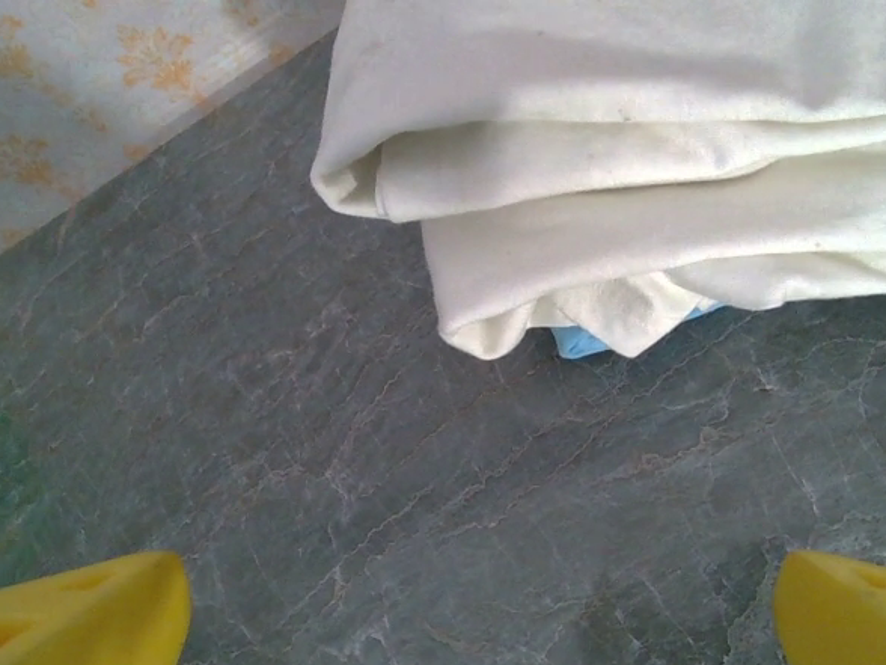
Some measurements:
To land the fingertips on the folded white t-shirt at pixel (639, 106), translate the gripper 0.041 metres right, 0.064 metres up and 0.096 metres forward.
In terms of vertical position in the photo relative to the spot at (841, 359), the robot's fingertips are further down.
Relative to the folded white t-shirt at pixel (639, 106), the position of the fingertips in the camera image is lower.
